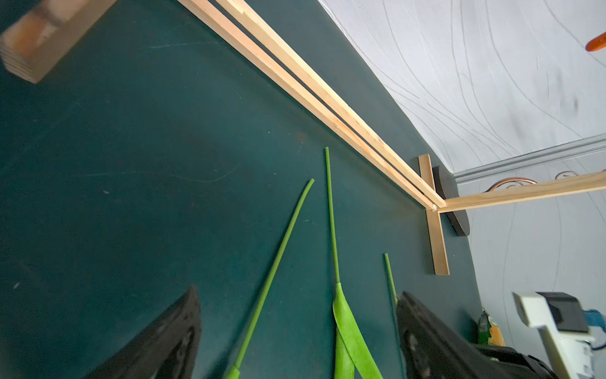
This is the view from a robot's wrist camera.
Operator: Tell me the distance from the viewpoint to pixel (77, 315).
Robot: 4 inches
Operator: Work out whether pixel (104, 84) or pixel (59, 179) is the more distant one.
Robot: pixel (104, 84)
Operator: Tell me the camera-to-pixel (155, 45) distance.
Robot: 7 inches
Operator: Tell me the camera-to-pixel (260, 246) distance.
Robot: 8 inches
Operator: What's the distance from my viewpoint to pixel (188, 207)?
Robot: 6 inches
